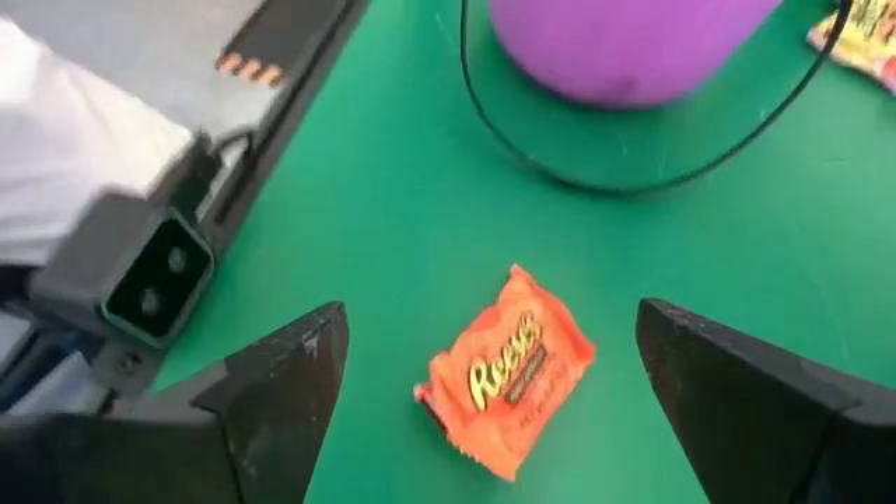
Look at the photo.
Using screen coordinates where y increases downward, is the dy needed to move a cursor from the yellow packet @ (863, 51) to the orange packet @ (508, 371) positive or negative?
=> Positive
If a depth cutoff kept only the closer of the orange packet @ (508, 371) and the yellow packet @ (863, 51), would the orange packet @ (508, 371) be kept?
=> Yes
If the yellow packet @ (863, 51) tows the orange packet @ (508, 371) behind it, which way is the pair heading in the image, right or left?
=> Right
Sweeping your eyes left to right across the picture, which one do you see second, the orange packet @ (508, 371) or the yellow packet @ (863, 51)?
=> The yellow packet
Of the statements the yellow packet @ (863, 51) is nearer or the orange packet @ (508, 371) is nearer, regarding closeness to the lens, which one holds?
=> The orange packet is nearer
Drag the purple bucket @ (620, 53) horizontally toward the nearest side edge of the frame. Which of its sides is at the back, right or left?
=> Left
